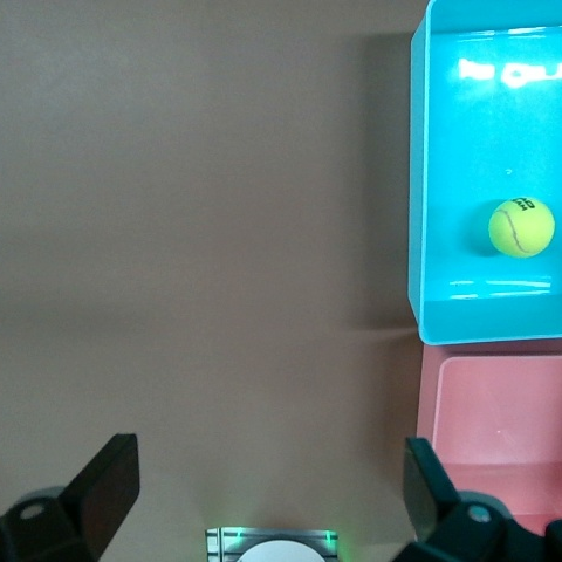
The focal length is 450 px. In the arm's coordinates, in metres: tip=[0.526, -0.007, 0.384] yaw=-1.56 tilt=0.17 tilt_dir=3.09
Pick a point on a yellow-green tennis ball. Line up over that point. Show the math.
Yellow-green tennis ball: pixel (521, 225)
Where the gripper would land: (295, 242)
Gap right in the image ≈ 0.236 m
Gap up in the image ≈ 0.027 m
Image right, in the arm's axes = (cos(yaw), sin(yaw)) = (cos(-1.56), sin(-1.56)) = (0.011, -1.000)
Image up, in the arm's axes = (-sin(yaw), cos(yaw)) = (1.000, 0.011)
Move = gap right * image right + gap up * image up = 0.236 * (0.011, -1.000) + 0.027 * (1.000, 0.011) = (0.030, -0.236) m
New position = tip + move = (0.526, -0.007) + (0.030, -0.236) = (0.556, -0.243) m
Length of the move = sqrt(0.030^2 + (-0.236)^2) = 0.238 m
Already lined up (within 0.02 m)? 0.238 >= 0.02, so no
